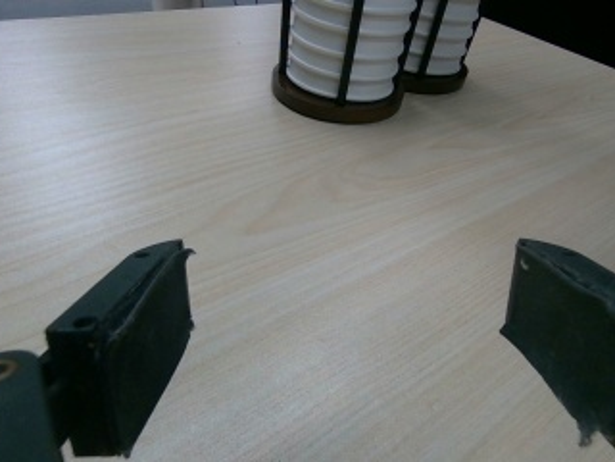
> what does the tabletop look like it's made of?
it looks like light wood or a wood-effect laminate.
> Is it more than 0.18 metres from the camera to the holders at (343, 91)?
Yes.
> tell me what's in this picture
a robot gripper's two dark jaws are open over a pale wood-grain table, with two ribbed lantern-like objects standing towards the back.
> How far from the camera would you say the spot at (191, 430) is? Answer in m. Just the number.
0.139
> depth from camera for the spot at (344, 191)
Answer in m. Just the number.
0.246
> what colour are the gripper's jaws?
black or very dark green
